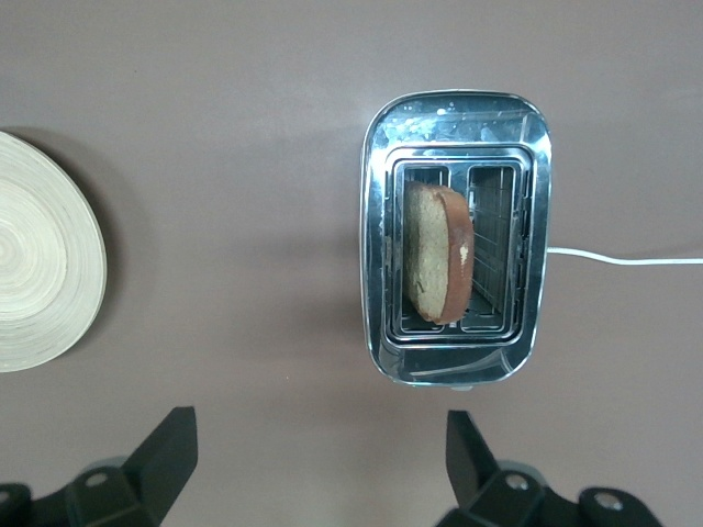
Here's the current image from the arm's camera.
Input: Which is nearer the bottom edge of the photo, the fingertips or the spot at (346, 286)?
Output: the fingertips
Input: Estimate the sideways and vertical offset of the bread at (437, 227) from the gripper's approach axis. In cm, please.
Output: 7.4 centimeters to the right, 6.9 centimeters up
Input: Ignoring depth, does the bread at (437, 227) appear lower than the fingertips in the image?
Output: no
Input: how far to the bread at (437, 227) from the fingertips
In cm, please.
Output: roughly 19.0 centimeters
